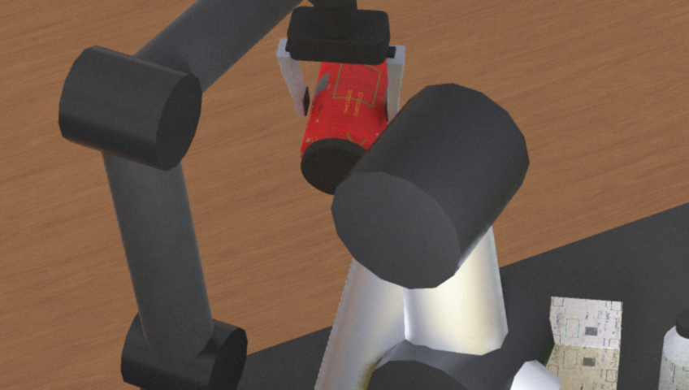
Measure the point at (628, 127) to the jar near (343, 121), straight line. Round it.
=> Straight line: 1.3 meters.
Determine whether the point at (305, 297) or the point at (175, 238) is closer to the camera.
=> That's the point at (175, 238).
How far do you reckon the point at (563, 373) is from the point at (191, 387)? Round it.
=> That's roughly 0.4 meters.
